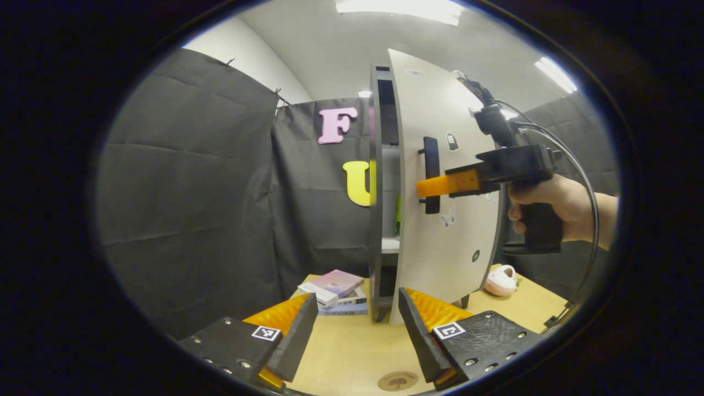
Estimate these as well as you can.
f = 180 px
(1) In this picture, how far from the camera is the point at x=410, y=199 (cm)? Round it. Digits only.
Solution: 32
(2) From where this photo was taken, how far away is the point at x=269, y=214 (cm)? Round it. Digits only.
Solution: 108
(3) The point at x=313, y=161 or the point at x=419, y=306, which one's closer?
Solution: point at x=419, y=306
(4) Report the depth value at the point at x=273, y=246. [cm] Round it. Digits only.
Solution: 108
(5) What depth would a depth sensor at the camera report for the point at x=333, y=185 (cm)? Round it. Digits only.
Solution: 110
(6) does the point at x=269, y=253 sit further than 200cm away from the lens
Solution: No
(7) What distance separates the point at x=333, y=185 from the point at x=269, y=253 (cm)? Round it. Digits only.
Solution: 67
